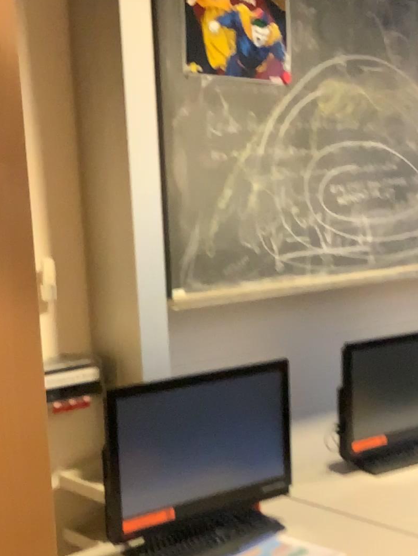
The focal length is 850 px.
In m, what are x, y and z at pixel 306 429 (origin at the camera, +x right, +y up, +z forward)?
(0.36, -0.57, 3.14)

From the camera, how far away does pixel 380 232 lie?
3048 millimetres

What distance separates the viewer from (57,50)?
2.32 metres

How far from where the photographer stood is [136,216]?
2332 mm

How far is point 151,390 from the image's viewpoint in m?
2.14

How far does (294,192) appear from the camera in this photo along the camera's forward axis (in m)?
2.74

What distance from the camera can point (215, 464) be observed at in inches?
87.9

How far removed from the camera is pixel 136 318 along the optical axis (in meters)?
2.36

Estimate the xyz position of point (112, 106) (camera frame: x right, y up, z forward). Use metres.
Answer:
(-0.26, 0.47, 2.34)

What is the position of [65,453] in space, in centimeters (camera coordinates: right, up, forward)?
(-43, -53, 251)

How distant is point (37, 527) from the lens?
124cm

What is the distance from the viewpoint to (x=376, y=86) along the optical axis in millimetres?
2997

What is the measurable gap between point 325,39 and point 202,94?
0.57 metres

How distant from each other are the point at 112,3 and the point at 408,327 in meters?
1.88

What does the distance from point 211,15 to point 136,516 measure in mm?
1422
